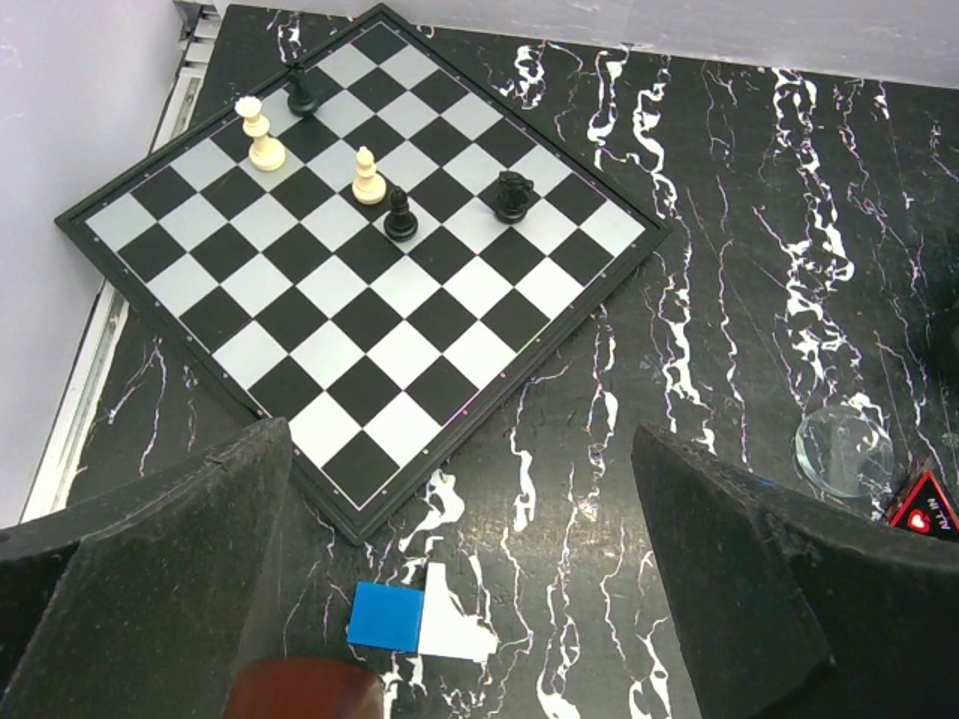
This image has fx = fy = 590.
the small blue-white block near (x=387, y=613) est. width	3.8cm
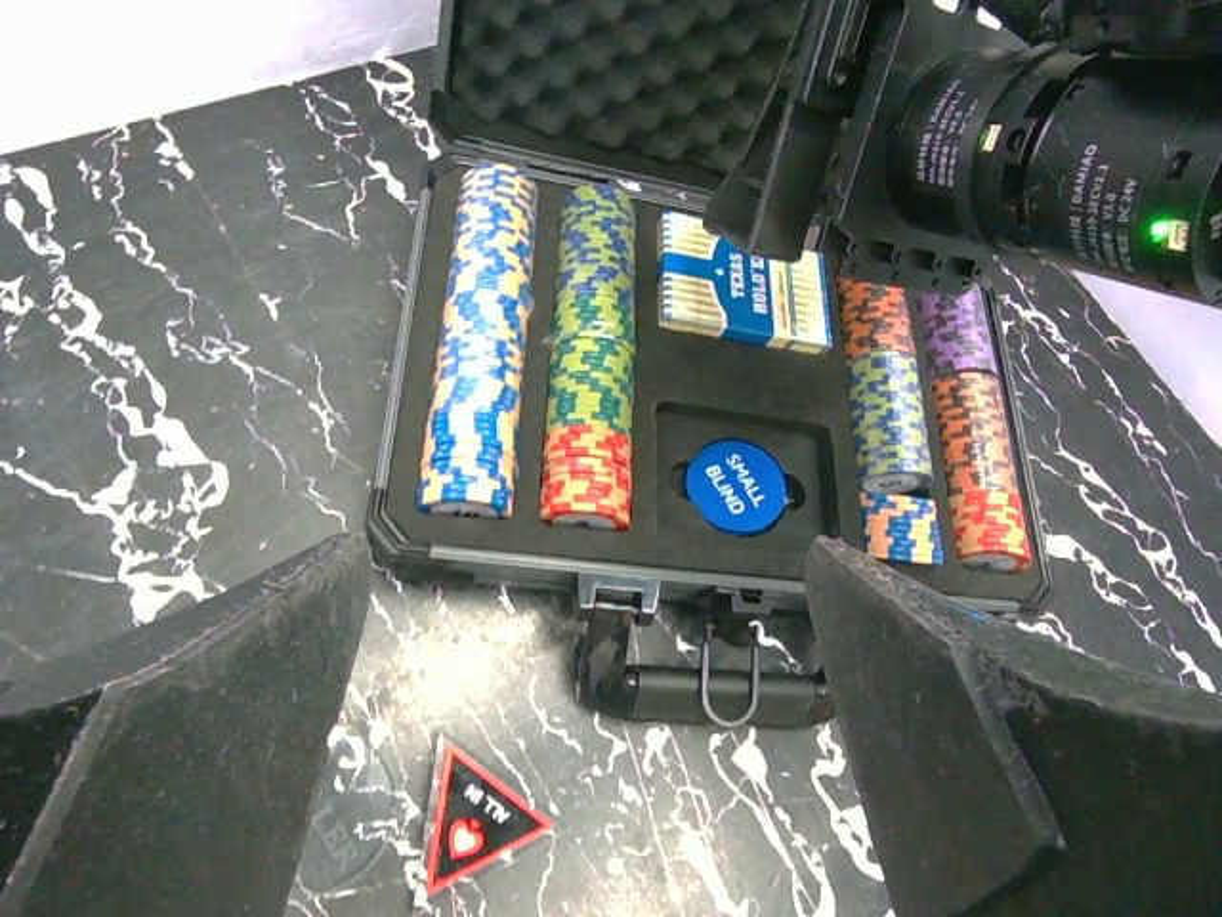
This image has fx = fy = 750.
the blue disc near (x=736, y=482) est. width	4.9cm
